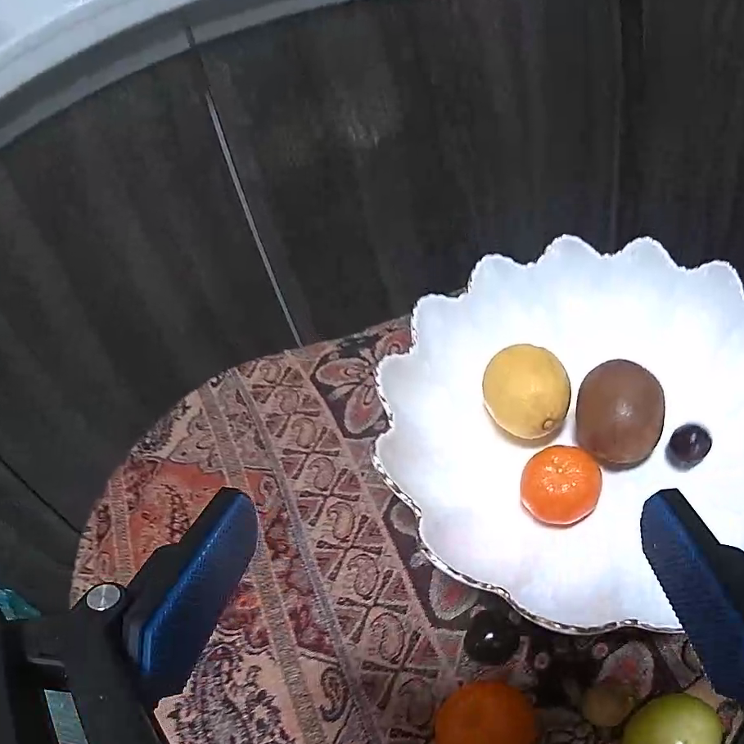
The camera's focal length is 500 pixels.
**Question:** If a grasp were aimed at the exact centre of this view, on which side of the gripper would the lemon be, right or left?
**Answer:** Right

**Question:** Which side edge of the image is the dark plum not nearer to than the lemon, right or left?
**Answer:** Left

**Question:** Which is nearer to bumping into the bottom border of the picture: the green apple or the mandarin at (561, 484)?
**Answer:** The green apple

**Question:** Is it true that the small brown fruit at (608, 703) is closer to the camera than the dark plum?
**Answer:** Yes

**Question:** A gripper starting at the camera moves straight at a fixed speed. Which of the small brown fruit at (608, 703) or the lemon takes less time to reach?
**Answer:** The small brown fruit

